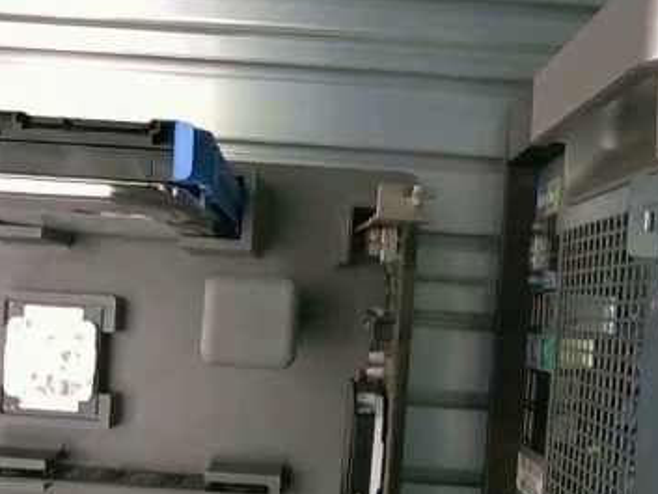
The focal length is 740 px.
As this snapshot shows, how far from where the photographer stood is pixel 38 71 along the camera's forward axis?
383 millimetres

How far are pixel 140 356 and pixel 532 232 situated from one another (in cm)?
20.0

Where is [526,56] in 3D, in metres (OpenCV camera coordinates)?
(0.099, -0.095, 0.380)

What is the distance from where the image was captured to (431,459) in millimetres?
364

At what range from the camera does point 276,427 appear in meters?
0.360

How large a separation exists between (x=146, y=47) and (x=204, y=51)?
0.097 ft

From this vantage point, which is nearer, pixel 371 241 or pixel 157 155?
pixel 157 155

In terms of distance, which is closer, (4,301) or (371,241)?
(371,241)

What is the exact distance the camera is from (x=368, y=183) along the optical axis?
369mm

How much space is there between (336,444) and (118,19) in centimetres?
24.3

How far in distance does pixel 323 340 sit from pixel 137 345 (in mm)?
93

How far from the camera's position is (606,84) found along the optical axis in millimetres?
240

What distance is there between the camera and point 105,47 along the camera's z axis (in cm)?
38.4

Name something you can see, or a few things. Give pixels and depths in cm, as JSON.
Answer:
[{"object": "tray", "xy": [157, 422], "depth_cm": 35.9}, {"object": "gpu", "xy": [371, 422], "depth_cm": 28.5}]

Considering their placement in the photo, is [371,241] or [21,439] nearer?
[371,241]

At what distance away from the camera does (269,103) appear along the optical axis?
38.0 centimetres

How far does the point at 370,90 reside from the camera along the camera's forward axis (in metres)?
0.380

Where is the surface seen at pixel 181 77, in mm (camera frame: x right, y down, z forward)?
(-75, -85, 382)
